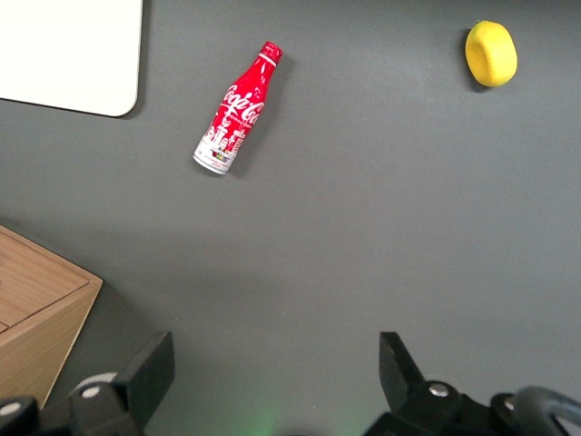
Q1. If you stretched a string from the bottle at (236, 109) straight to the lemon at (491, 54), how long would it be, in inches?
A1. 13.1 inches

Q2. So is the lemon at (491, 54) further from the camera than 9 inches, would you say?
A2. yes

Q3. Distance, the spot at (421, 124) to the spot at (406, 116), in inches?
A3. 1.0 inches

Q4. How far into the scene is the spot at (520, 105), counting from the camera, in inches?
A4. 19.7 inches

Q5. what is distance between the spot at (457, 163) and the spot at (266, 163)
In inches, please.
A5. 11.2 inches

